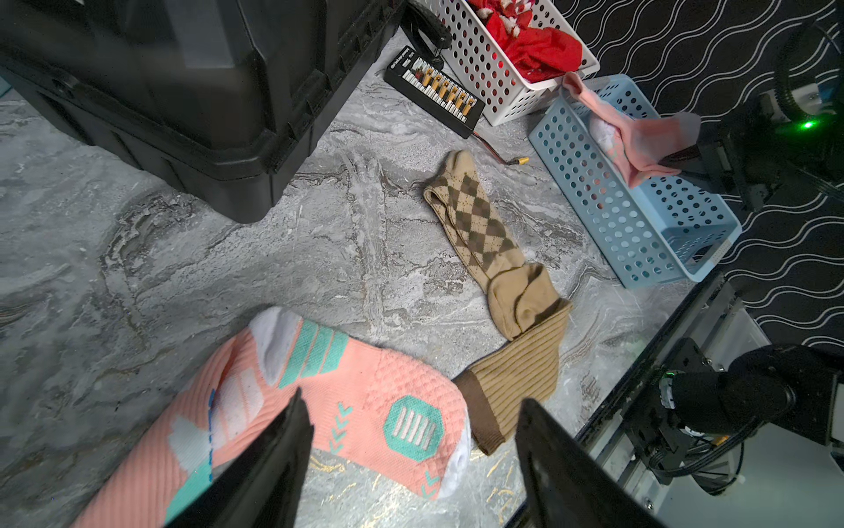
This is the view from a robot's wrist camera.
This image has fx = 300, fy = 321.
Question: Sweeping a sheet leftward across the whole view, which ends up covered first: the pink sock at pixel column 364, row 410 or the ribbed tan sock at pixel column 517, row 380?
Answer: the ribbed tan sock

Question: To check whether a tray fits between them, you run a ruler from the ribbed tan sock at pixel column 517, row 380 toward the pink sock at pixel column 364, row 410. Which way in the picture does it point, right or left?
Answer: left

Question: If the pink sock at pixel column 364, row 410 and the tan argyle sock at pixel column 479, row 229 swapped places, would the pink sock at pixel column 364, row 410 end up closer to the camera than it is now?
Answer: no

